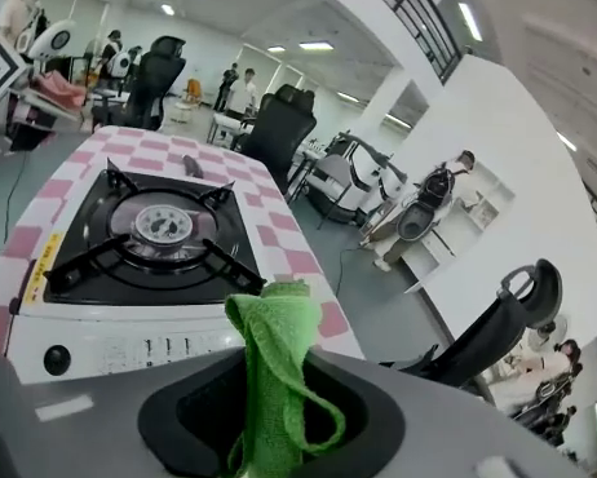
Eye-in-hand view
The point at 362,336 is how far from the camera? Answer: roughly 150.9 cm
which is nearer, the point at 447,204 or the bunched cloth located at 275,376 Answer: the bunched cloth located at 275,376
